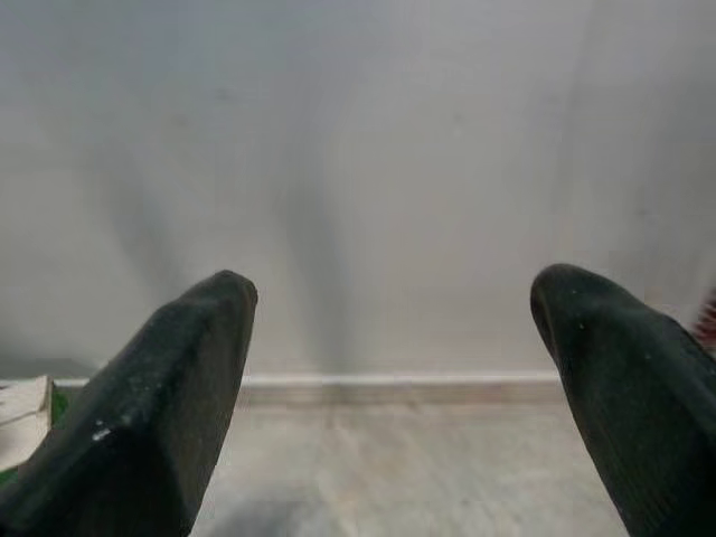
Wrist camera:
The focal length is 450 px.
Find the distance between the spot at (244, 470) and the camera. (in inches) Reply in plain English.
Along the camera's viewing axis, the spot at (244, 470) is 35.5 inches out.
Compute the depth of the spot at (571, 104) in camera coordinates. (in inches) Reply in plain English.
The spot at (571, 104) is at a depth of 23.5 inches.
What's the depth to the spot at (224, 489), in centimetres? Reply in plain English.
The z-distance from the camera to the spot at (224, 489) is 87.7 centimetres.
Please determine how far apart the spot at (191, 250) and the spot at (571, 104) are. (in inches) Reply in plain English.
The real-world distance between the spot at (191, 250) and the spot at (571, 104) is approximately 24.7 inches.
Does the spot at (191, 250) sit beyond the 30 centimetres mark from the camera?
yes
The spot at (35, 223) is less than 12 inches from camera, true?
no
